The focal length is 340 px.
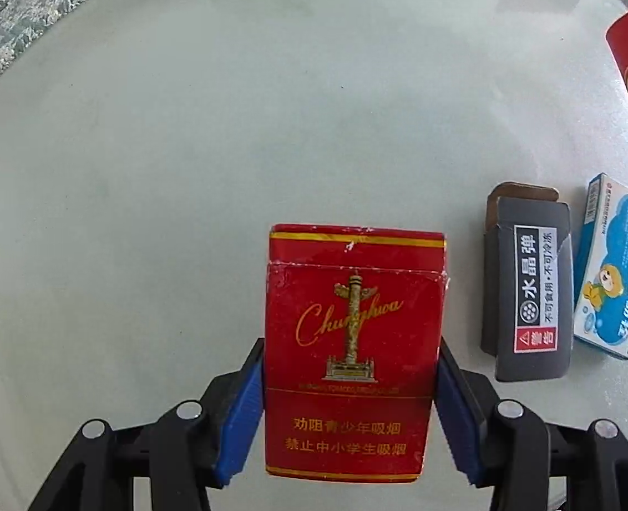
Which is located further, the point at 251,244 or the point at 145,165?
the point at 145,165

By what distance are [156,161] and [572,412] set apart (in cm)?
33.7

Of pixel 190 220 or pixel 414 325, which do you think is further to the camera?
pixel 190 220

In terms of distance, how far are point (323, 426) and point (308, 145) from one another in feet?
0.540

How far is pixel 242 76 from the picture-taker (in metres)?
0.225

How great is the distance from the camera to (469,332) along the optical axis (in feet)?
0.583

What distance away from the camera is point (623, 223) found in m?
0.149

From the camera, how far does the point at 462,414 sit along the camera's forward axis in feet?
0.245

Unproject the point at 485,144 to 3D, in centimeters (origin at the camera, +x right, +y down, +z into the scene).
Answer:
(11.0, -7.3, 19.3)

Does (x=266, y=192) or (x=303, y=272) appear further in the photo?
(x=266, y=192)

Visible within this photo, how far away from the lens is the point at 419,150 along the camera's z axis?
19.8 cm

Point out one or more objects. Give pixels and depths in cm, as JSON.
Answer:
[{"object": "grey box", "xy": [528, 290], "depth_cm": 15.2}, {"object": "red Chunghwa cigarette pack", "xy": [354, 351], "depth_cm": 10.1}, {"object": "blue-and-white box", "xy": [614, 273], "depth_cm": 14.8}, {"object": "pale round table", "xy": [243, 134], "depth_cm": 21.6}]

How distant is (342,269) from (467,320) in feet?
0.376

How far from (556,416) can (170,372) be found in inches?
9.91

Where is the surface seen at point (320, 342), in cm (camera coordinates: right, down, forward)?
(0.2, 2.7, 10.2)

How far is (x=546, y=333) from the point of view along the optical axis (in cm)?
14.6

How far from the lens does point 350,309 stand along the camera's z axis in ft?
0.334

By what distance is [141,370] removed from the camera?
0.201 meters
